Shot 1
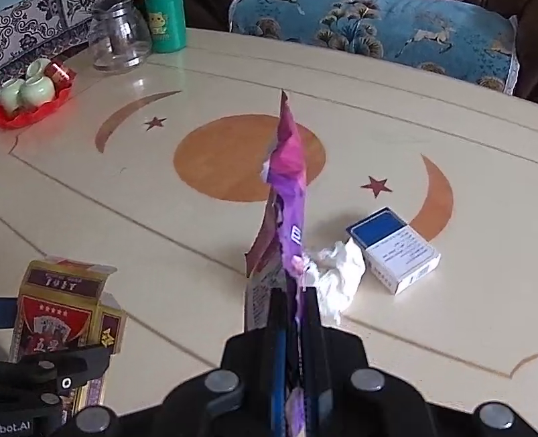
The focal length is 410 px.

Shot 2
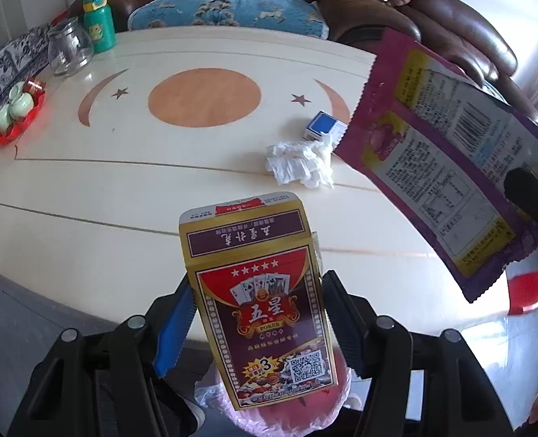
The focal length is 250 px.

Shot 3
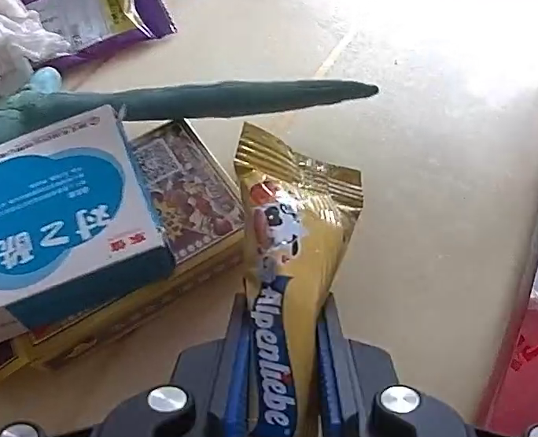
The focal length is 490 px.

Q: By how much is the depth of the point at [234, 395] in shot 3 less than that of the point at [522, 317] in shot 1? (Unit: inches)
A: 10.3
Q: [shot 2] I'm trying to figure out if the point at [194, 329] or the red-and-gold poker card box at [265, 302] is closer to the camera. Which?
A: red-and-gold poker card box at [265, 302]
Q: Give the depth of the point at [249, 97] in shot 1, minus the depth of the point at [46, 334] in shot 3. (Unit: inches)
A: 20.8
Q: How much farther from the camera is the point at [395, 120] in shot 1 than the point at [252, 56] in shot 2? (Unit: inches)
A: 4.8
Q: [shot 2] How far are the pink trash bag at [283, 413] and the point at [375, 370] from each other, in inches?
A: 19.9
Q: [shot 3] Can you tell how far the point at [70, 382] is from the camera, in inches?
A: 5.8
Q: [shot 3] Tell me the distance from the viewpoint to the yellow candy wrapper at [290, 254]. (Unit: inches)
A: 4.3
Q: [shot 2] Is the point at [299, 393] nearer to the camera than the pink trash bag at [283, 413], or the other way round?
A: point at [299, 393]
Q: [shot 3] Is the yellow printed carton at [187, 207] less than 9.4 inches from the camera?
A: Yep
